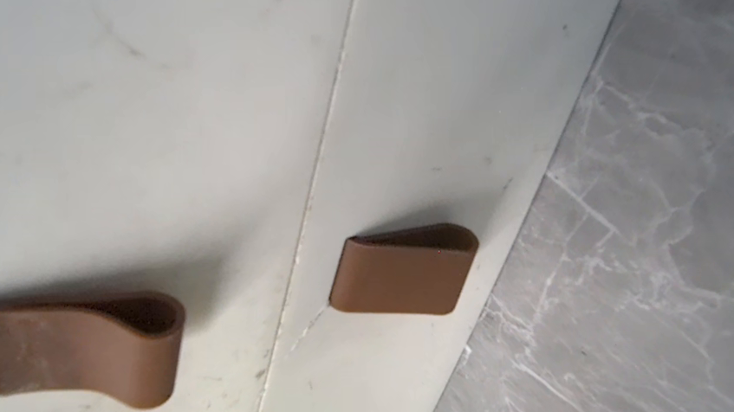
**Report the depth value at the brown handle @ (405, 269).**
Its depth is about 14.8cm.

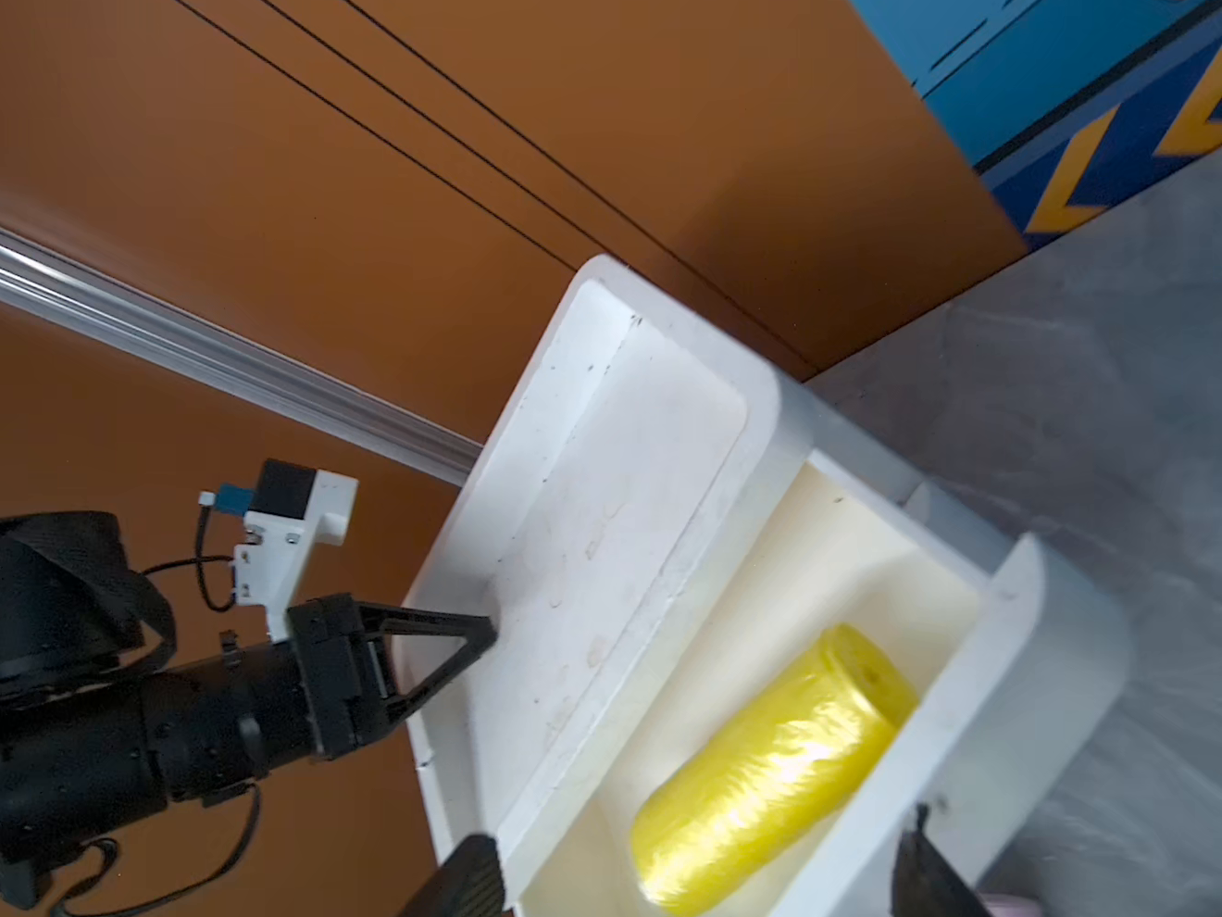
**Report the depth value at the yellow roll.**
Its depth is about 23.2cm.

